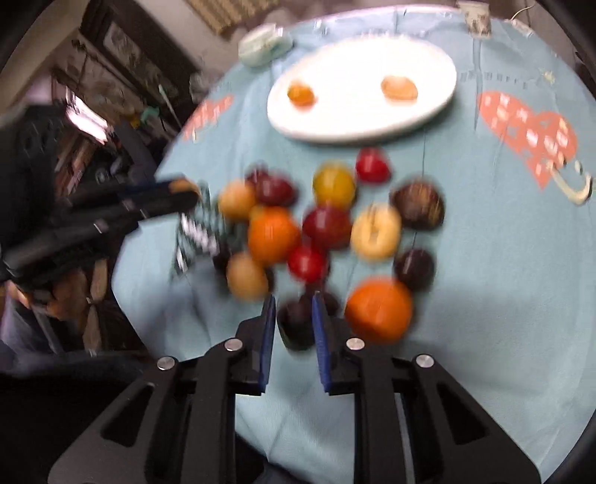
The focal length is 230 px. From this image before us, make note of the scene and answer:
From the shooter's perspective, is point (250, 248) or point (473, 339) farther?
point (250, 248)

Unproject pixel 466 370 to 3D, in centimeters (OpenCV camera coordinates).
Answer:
(11.8, 8.8, 10.6)

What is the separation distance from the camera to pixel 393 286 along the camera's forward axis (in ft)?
0.434

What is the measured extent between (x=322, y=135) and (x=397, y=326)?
17.5cm

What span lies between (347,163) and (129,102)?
2325mm

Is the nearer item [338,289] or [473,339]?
[473,339]

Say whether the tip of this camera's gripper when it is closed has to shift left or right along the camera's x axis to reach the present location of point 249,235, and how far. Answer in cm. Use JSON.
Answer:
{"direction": "left", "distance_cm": 4.0}

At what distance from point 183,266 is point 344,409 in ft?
0.809

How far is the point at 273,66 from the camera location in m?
0.392

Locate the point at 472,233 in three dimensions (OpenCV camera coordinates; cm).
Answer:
(13.7, -0.8, 13.8)

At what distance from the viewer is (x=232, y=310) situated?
0.697 ft

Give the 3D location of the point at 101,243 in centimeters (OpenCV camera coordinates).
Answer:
(-9.9, 0.0, 8.6)

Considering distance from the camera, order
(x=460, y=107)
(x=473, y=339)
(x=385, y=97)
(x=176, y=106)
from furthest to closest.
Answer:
(x=176, y=106) → (x=385, y=97) → (x=460, y=107) → (x=473, y=339)

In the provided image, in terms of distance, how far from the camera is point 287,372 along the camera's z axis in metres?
0.166

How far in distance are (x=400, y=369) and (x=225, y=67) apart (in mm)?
1722

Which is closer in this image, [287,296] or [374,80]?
[287,296]

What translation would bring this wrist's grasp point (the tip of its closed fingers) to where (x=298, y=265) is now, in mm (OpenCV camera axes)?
(2, -20, 43)

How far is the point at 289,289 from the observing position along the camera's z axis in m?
0.194

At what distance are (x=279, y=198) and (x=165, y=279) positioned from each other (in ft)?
0.681

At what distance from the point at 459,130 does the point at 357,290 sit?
0.629 ft

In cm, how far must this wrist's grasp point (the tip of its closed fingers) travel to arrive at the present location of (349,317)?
3.6

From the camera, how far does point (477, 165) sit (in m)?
0.148

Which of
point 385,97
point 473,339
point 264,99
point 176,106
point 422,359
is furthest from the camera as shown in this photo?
point 176,106

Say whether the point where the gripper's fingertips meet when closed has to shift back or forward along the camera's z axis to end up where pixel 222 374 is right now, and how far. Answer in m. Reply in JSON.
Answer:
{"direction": "back", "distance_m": 0.069}

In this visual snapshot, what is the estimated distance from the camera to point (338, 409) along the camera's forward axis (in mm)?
136

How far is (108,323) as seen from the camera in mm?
1261

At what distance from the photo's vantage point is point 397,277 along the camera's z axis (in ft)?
0.448
